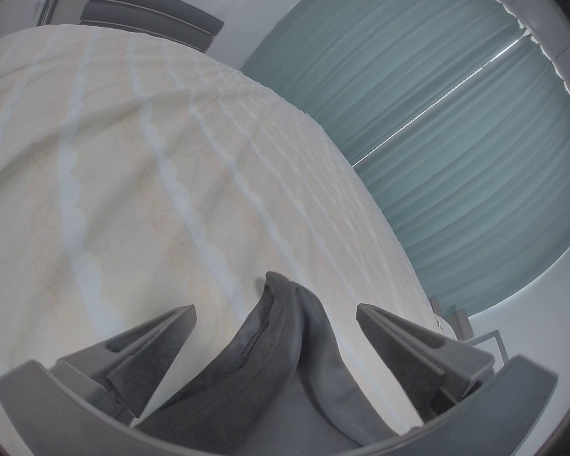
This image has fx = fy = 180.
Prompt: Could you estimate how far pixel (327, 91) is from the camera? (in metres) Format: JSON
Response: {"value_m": 1.193}

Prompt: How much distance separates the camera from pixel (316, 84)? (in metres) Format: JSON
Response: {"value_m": 1.215}

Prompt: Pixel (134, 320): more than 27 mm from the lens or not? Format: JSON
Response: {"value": true}

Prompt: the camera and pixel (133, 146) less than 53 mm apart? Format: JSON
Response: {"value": false}

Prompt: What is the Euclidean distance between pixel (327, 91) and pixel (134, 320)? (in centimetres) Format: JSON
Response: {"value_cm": 168.1}

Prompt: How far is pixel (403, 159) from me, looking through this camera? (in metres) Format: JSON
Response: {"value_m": 1.085}

